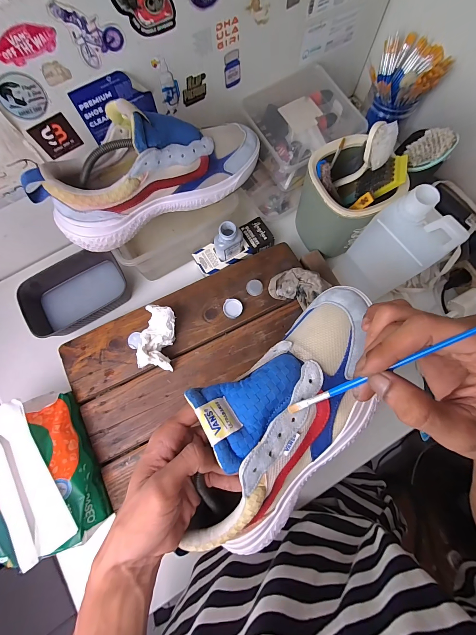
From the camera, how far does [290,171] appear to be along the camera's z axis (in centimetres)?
49.2

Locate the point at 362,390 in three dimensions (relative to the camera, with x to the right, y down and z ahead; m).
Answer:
(0.089, 0.052, 0.194)

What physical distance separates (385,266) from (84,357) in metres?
0.466

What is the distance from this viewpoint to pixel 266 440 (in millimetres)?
220

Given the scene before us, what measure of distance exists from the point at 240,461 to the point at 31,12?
1.489 feet

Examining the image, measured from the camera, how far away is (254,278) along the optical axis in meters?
0.452

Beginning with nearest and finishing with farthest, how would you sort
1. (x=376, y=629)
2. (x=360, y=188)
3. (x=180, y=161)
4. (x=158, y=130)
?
1. (x=376, y=629)
2. (x=158, y=130)
3. (x=180, y=161)
4. (x=360, y=188)

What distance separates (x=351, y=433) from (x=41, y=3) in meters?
0.500

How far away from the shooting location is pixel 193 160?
352 mm

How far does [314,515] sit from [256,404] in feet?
0.788

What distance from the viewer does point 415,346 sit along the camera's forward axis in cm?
16.5

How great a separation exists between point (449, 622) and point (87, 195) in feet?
1.677

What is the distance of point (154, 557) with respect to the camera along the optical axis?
0.223 metres

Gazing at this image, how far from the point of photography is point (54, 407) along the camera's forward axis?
39.1 cm

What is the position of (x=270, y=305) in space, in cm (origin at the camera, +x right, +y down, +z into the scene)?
(5.3, -2.0, 44.4)

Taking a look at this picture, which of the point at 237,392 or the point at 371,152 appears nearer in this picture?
the point at 237,392

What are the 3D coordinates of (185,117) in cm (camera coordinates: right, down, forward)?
(-8.3, -31.6, 43.3)

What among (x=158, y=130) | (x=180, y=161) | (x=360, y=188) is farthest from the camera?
(x=360, y=188)

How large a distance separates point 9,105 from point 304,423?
1.525 feet

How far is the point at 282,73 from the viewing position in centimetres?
45.8

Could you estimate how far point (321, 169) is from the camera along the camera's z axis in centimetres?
36.7

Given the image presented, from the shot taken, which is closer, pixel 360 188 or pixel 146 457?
pixel 146 457

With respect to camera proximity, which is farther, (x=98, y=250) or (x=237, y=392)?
(x=98, y=250)
